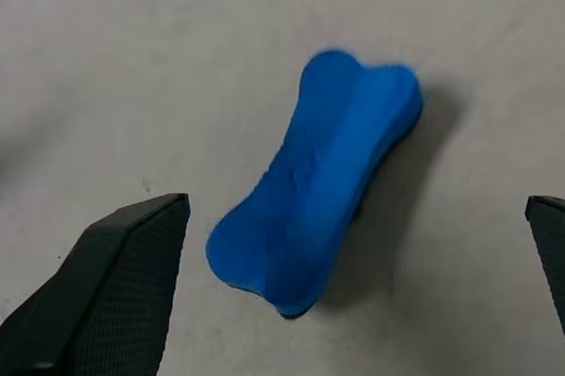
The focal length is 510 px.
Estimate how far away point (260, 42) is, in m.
0.18
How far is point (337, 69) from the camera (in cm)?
14.3
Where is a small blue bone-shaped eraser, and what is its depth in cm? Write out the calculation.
Position in the image: (313, 183)
Endpoints: (250, 292), (378, 66)
Apparent span = √((378 − 250)² + (292 − 66)²) = 260 px
True span ≈ 6.9 cm
Depth = focal length × true span / apparent span = 510 × 6.9 / 260 = 13.5 cm
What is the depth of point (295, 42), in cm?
17.5
